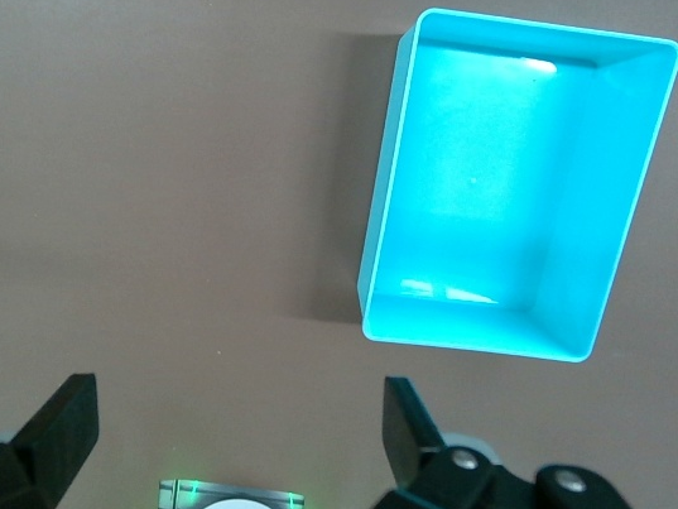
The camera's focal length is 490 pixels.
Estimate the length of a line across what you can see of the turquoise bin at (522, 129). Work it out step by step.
Actual size ≈ 31.2 cm
Opposite edges: (487, 350), (543, 24)
Size in the image = √((543 − 487)² + (350 − 24)²) = 331 px
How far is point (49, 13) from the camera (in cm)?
52.0
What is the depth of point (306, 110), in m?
0.542
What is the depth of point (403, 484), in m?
0.118
